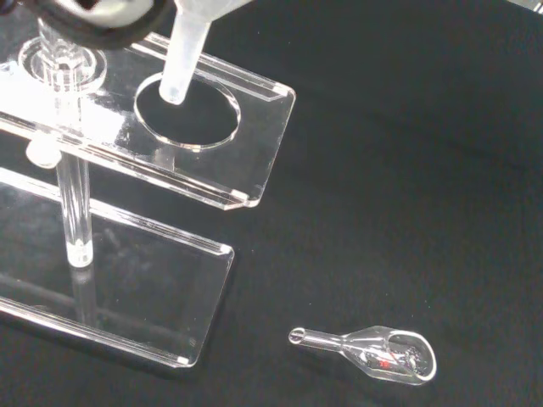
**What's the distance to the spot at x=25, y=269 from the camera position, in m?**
0.352 m

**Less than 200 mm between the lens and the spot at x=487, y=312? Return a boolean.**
false

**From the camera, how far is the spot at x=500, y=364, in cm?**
40.1 cm

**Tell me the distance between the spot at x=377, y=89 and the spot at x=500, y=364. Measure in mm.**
293 mm

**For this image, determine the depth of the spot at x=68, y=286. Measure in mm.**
352 mm

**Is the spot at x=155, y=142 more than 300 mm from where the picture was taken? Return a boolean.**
false

